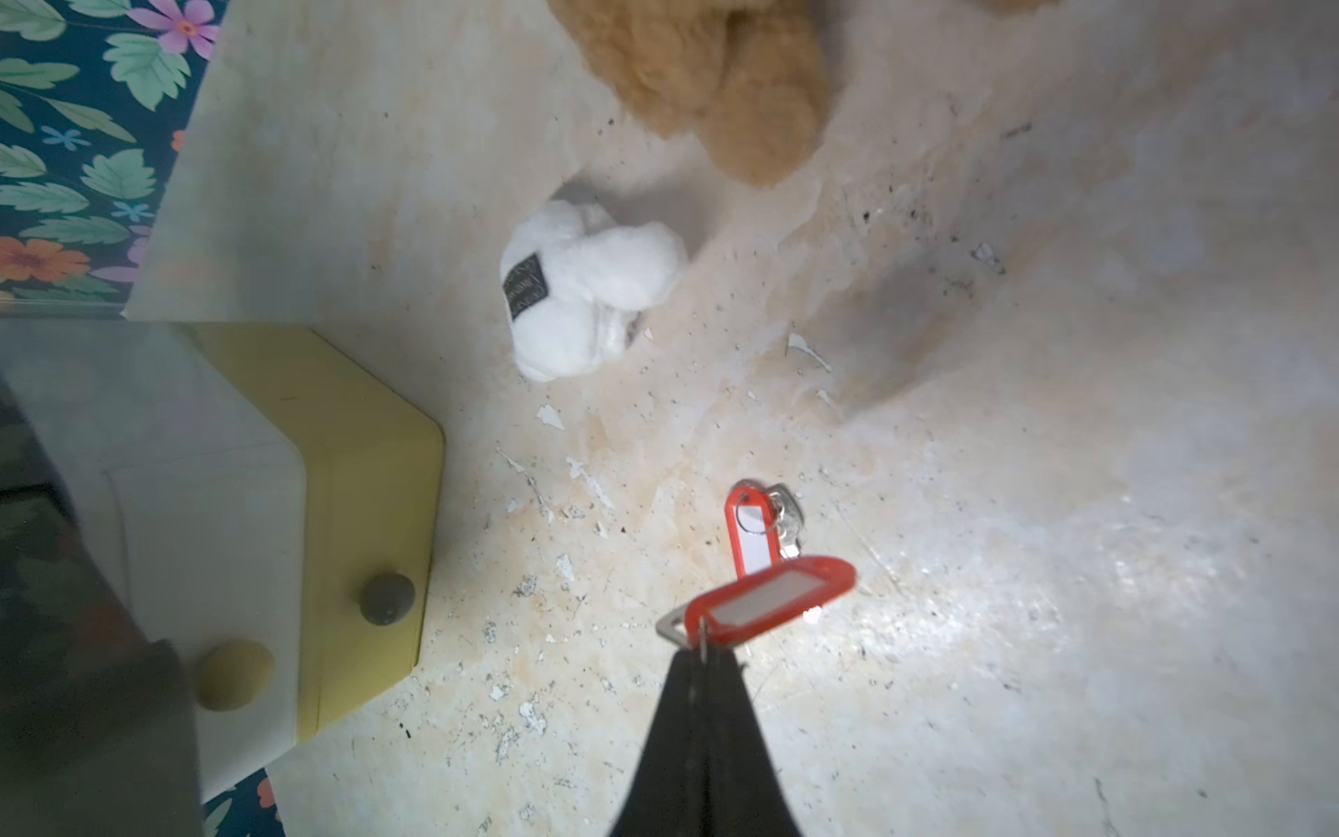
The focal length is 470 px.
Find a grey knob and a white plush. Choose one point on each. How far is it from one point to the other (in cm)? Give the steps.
Grey knob: at (388, 594), depth: about 28.5 cm
White plush: at (611, 268), depth: about 17.6 cm
Gap across the image: about 21.9 cm
Depth gap = 28.5 - 17.6 = 10.9 cm
Distance = sqrt(gap across the image^2 + depth gap^2) = sqrt(21.9^2 + 10.9^2) = 24.5 cm
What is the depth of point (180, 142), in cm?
46.0
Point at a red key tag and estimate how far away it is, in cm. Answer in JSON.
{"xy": [750, 518], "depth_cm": 19.9}
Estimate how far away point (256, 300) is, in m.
0.416
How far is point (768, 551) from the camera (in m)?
0.197
